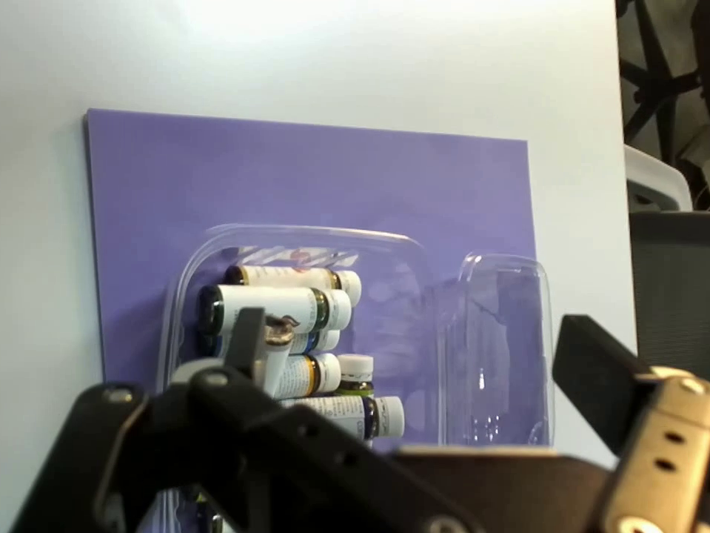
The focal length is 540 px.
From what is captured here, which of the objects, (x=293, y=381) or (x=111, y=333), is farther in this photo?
(x=293, y=381)

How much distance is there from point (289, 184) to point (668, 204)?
0.559 m

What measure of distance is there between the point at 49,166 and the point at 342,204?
162 mm

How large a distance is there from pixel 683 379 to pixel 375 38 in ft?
0.966

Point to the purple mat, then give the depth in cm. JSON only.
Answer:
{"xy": [309, 170], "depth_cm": 32.2}

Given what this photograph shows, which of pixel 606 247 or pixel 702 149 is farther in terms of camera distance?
pixel 702 149

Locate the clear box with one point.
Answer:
(427,356)

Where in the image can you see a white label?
(268,308)

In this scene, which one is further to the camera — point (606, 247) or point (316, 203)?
point (606, 247)

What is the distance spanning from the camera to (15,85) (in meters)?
0.236

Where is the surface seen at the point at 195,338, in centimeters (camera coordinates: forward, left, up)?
(27.4, 8.2, -3.7)

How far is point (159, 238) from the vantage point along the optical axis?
26.9 cm

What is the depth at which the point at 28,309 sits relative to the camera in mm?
236

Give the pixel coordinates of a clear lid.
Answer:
(504,348)

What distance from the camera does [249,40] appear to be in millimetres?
304

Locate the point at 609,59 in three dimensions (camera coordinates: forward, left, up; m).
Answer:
(0.512, -0.228, 0.186)

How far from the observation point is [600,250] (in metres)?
0.494

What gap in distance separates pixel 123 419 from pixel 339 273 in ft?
0.727

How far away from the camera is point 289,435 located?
0.090 meters

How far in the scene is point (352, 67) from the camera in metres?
0.344

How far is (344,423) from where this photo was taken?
0.928 ft
